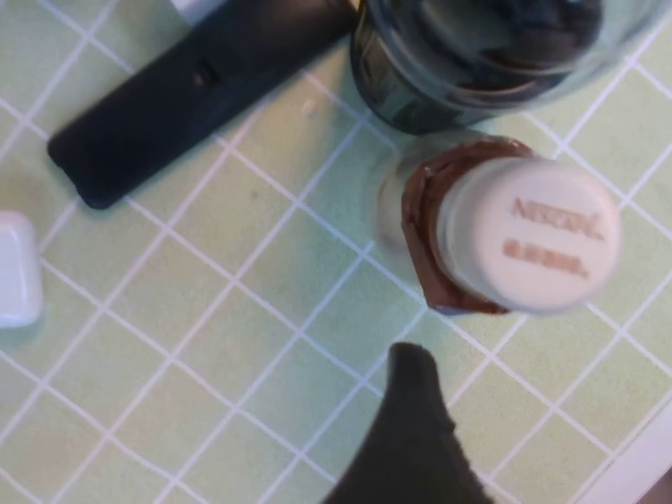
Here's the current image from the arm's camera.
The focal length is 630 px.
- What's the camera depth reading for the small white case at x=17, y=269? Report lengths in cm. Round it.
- 28 cm
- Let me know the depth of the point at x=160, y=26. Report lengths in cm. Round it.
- 28 cm
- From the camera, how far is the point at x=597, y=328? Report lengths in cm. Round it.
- 30 cm
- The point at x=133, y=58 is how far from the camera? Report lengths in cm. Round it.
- 29 cm
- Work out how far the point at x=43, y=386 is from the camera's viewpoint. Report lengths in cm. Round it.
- 30 cm
